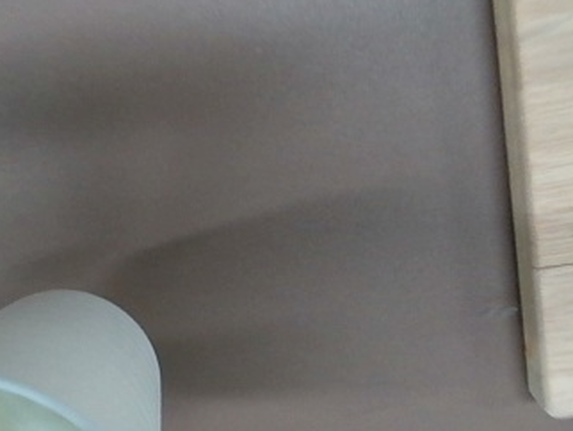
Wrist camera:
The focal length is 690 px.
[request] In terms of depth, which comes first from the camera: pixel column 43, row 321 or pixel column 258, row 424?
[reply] Pretty sure it's pixel column 43, row 321.
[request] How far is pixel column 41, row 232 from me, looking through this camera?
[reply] It's about 8.9 in away.
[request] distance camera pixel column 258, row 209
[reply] That's 9.0 in.
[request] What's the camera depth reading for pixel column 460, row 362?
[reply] It's 9.8 in away.
